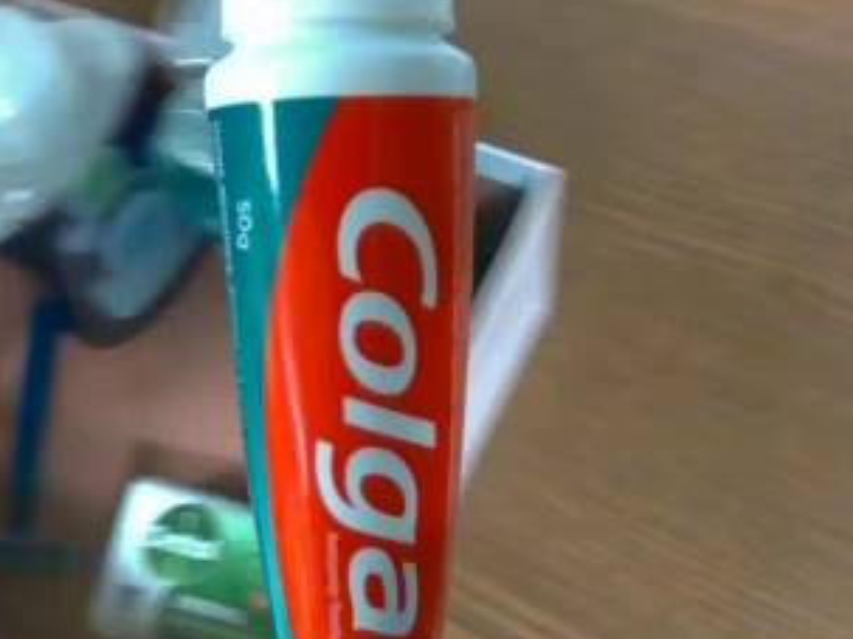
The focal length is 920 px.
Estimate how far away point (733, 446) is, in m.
0.309
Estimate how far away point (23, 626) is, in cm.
33.6
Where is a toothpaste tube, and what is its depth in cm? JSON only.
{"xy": [342, 88], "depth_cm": 6.6}
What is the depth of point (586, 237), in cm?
34.2
